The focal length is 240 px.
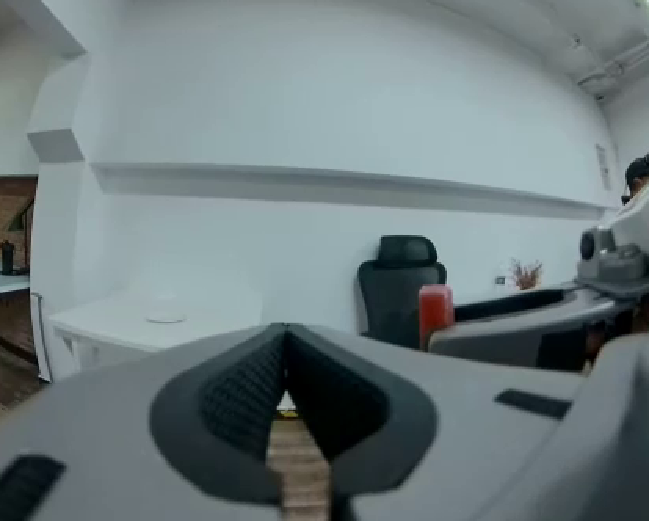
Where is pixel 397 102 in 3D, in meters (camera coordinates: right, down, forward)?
(0.461, -0.900, 1.181)

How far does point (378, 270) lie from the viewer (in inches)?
51.31

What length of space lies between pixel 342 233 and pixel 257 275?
52.6 centimetres

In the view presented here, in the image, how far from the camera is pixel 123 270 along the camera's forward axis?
1088 millimetres

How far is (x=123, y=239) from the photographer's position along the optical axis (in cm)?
107.0

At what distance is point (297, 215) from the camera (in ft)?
4.189

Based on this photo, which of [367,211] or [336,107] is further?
[367,211]

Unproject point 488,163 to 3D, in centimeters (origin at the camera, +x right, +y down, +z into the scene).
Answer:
(111.3, -58.3, 135.7)

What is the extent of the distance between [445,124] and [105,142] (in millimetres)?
2034

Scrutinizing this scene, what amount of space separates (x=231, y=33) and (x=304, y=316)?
174.1 cm

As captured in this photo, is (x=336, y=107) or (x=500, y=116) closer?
(x=336, y=107)

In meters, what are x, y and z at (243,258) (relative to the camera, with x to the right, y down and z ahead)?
(-0.433, -0.004, 1.235)

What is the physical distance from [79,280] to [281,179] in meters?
1.284

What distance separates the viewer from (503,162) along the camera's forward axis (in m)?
1.391

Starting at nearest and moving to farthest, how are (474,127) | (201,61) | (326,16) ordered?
1. (201,61)
2. (326,16)
3. (474,127)

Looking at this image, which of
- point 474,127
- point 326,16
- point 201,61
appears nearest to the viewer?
point 201,61

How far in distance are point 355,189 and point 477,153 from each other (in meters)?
0.871

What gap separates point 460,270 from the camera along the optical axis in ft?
5.040

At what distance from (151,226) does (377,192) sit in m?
1.331

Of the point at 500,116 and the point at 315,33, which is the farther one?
the point at 500,116

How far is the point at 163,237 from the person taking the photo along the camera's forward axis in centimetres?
112.6

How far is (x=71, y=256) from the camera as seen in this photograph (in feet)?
2.804

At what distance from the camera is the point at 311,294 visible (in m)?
1.334
